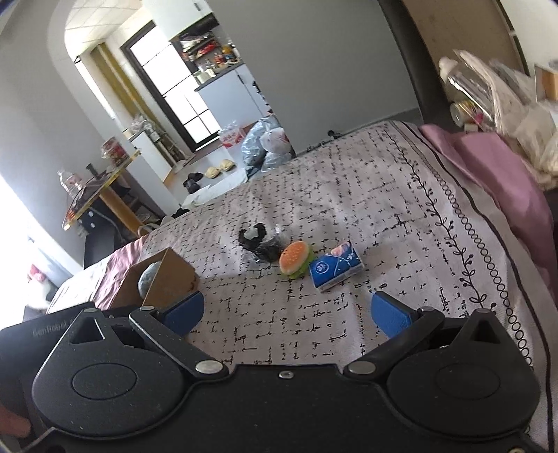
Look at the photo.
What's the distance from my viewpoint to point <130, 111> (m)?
2.601 m

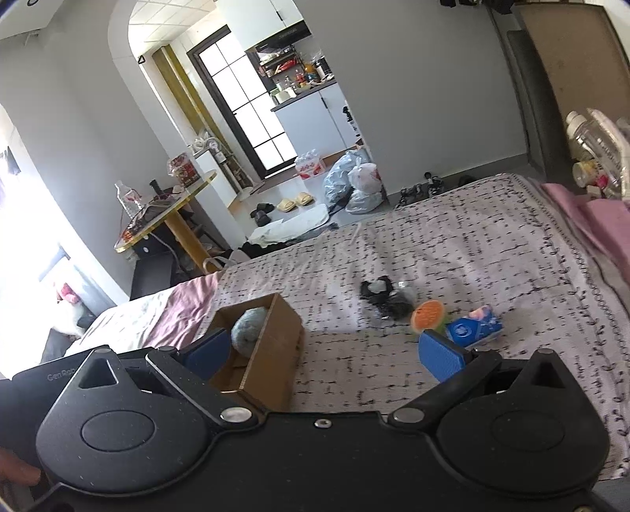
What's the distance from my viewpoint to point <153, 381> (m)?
0.072 m

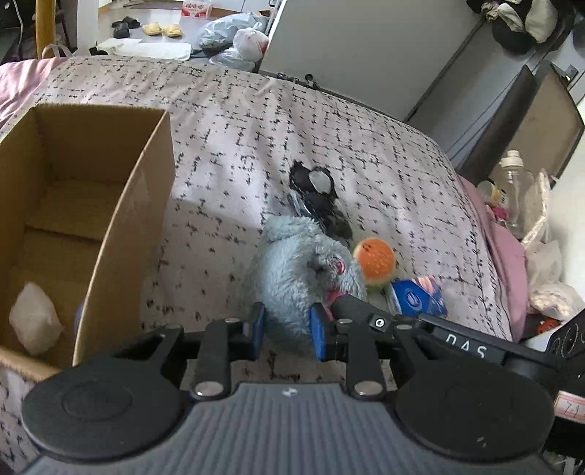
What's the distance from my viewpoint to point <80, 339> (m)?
0.082 m

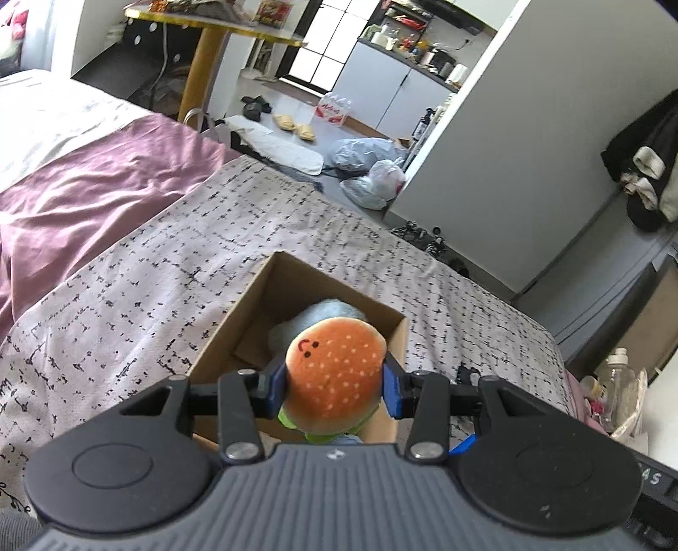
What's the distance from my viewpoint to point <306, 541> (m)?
0.037 m

